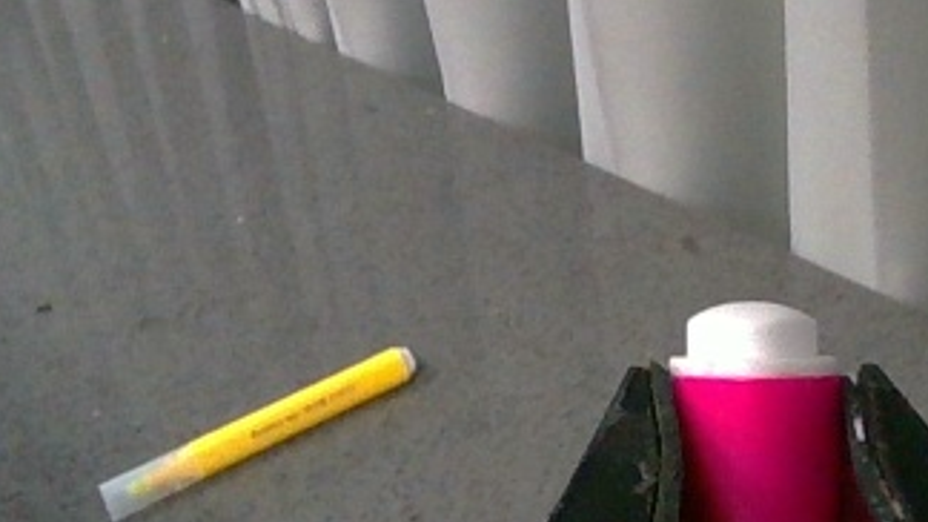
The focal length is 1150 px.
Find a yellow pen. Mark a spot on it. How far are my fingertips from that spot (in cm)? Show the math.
Where the fingertips would meet: pixel (717, 405), depth ≈ 10.0 cm
Yellow pen: pixel (388, 371), depth ≈ 50.2 cm
Ahead = object depth - fingertip depth = 50.2 - 10.0 = 40.2 cm
Right of the fingertips ≈ -11.3 cm
Down from the fingertips ≈ 7.5 cm
Total distance = √(ahead² + right² + down²) = √(40.2² + (-11.3)² + 7.5²) = 42.4 cm
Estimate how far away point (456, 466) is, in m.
0.458
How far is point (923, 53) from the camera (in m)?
0.486
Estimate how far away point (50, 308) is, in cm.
59.1
